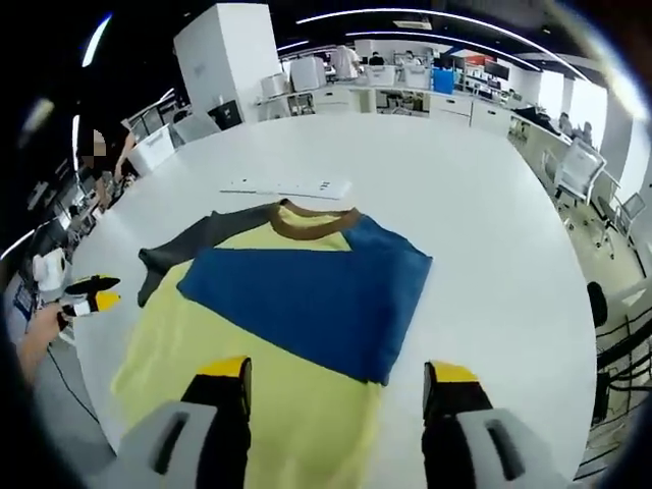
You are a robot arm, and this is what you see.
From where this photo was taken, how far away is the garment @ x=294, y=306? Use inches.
8.5
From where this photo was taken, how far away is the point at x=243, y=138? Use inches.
28.0
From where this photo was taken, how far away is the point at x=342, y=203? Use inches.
12.7
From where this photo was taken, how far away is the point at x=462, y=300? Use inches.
7.8
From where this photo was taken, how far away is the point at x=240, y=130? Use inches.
32.8
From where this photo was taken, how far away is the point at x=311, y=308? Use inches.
8.4
